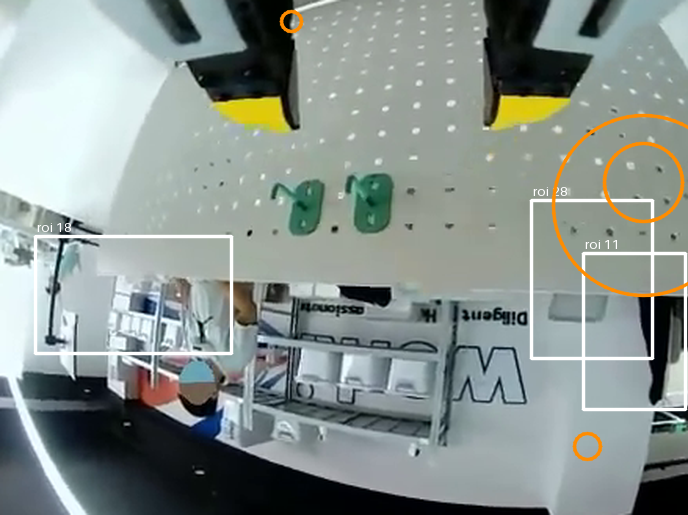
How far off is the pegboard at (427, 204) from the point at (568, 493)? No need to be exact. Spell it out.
two hundred eighty-three centimetres
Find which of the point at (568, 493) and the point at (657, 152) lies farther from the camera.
the point at (568, 493)
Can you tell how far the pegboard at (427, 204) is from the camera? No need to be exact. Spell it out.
twenty-one centimetres
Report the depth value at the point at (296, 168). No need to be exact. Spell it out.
twenty-six centimetres
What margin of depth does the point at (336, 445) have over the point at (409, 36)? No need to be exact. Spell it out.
two hundred forty-three centimetres
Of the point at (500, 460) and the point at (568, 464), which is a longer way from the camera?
the point at (500, 460)
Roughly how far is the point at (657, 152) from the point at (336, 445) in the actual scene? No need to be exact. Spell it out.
three hundred thirteen centimetres
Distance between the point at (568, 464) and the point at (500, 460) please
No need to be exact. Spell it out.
fifty-seven centimetres
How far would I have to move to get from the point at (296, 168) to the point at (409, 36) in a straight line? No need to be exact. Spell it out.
seventeen centimetres
